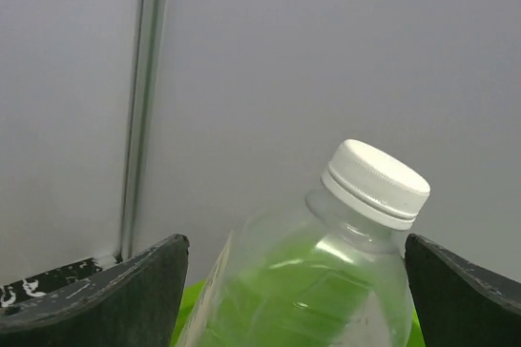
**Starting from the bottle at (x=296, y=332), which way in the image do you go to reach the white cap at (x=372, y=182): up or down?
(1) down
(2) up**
2

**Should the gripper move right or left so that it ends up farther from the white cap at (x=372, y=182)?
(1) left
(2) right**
1

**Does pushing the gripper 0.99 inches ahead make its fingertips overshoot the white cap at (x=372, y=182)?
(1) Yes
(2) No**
1

